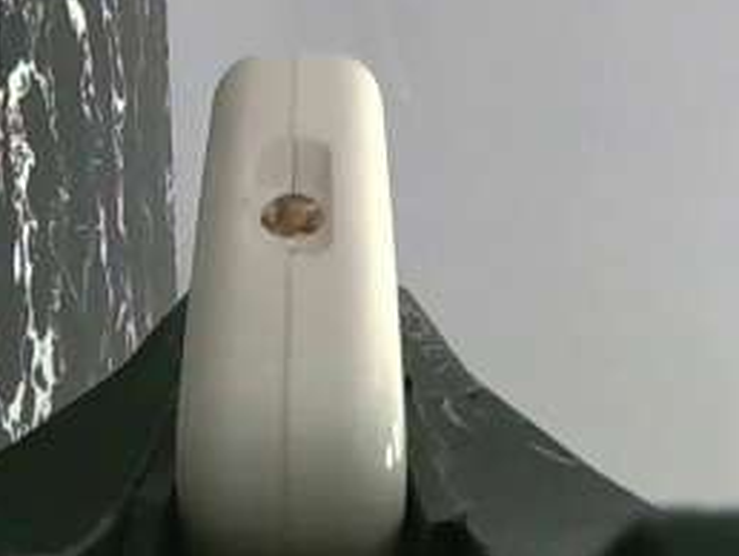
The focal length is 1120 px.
The distance between the lens and the remote control at <290, 267> is 0.09 metres.
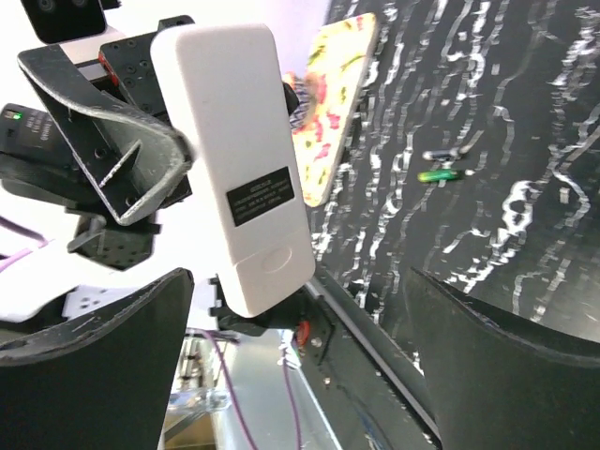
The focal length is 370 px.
The distance between the lens and the surface at <549, 271> is 0.27 metres.
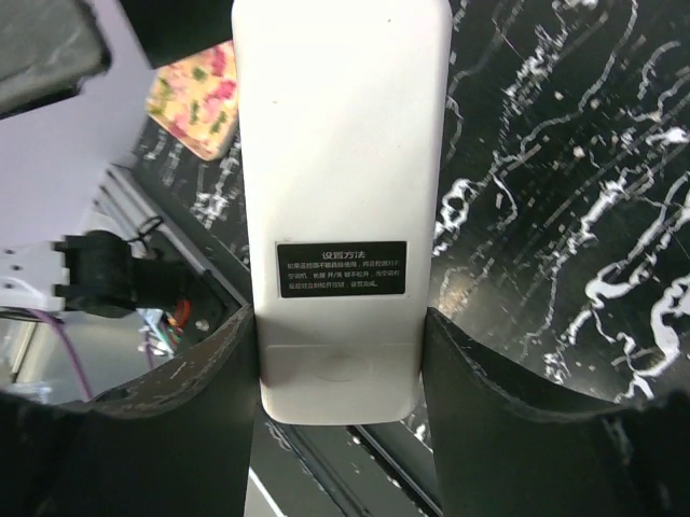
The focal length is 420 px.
The distance between the lens and the remote control at <341, 205> is 0.11 metres.
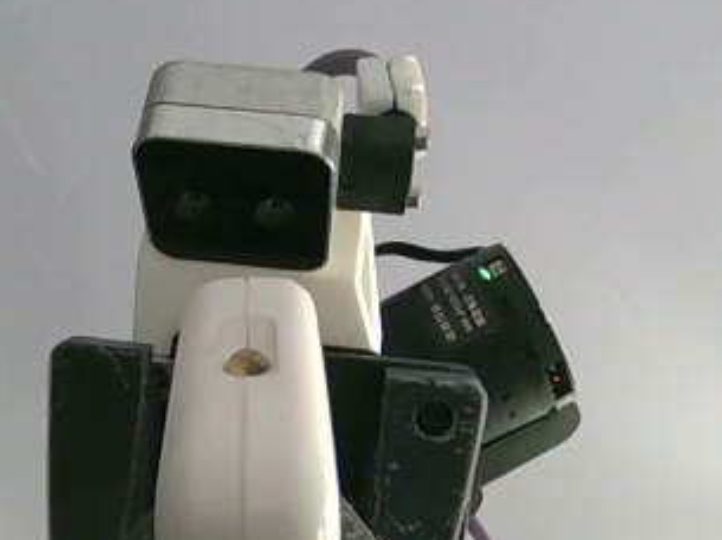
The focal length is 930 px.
The distance between the lens and the surface at <273, 112> is 0.19 metres.
